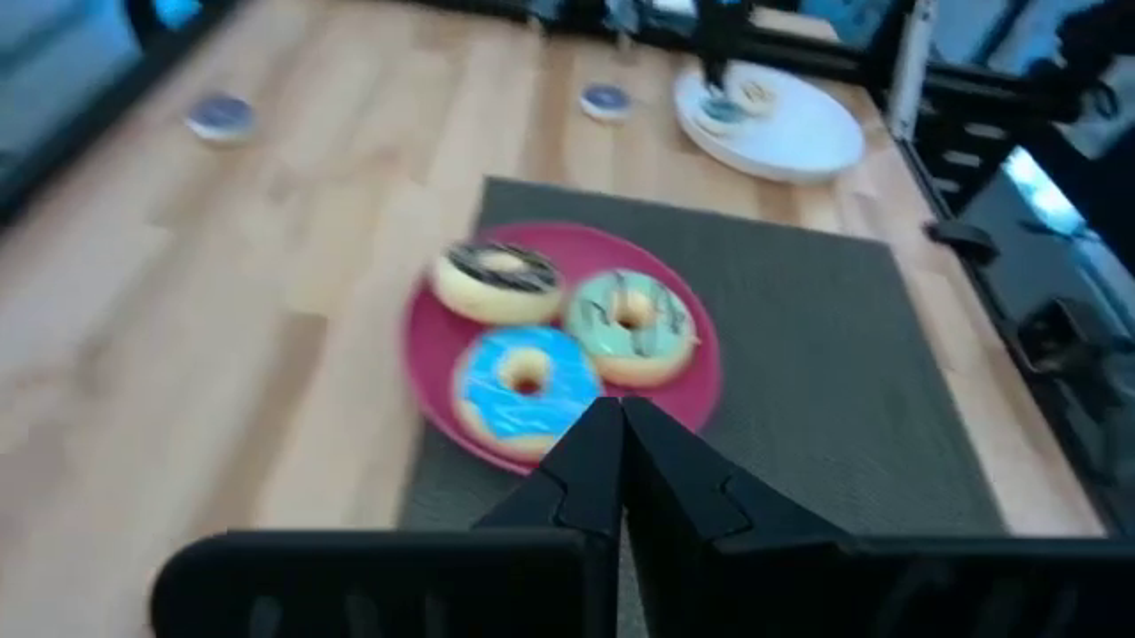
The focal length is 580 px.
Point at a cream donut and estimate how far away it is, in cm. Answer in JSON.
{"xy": [493, 280], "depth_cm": 33.3}
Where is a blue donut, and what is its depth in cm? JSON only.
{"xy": [518, 415], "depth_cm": 30.6}
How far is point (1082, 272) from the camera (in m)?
2.233
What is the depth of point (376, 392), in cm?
33.9
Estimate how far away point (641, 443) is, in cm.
8.4
